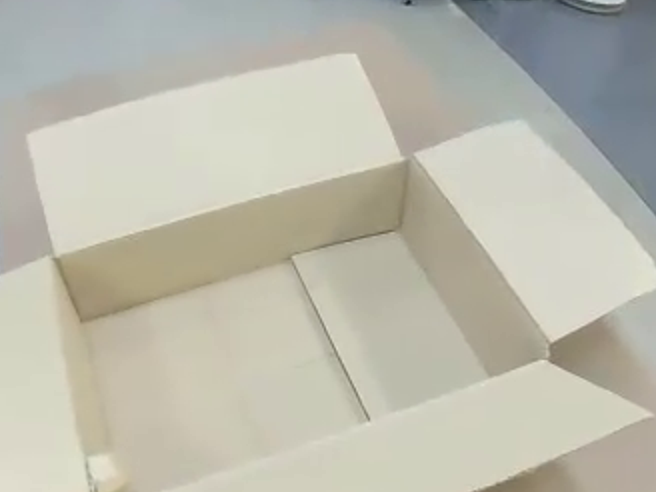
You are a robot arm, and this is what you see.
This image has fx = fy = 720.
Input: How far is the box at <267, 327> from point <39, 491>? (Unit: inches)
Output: Around 11.2 in.
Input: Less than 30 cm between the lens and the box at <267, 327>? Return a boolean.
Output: False
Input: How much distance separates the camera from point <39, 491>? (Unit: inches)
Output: Around 17.3 in.
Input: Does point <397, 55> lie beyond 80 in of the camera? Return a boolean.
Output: False
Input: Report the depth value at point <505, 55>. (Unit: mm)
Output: Around 2743 mm.
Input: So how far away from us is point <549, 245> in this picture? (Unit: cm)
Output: Around 59.0 cm.
